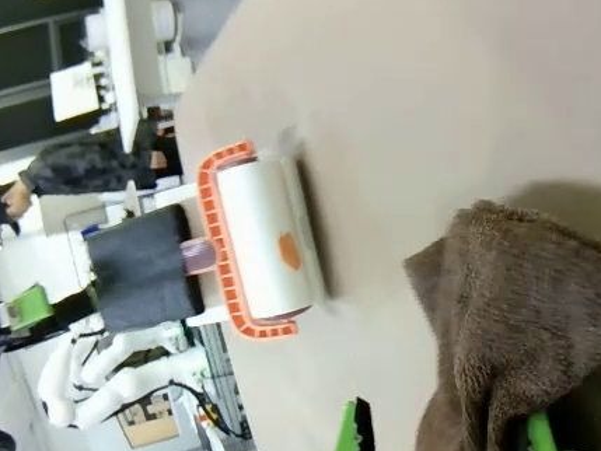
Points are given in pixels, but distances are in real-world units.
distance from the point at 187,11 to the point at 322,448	377 cm
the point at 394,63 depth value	23 cm
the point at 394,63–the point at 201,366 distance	194 cm
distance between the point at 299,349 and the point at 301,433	13 cm
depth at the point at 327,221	33 cm
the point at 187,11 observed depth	362 cm
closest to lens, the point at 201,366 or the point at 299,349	the point at 299,349
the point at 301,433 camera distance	52 cm
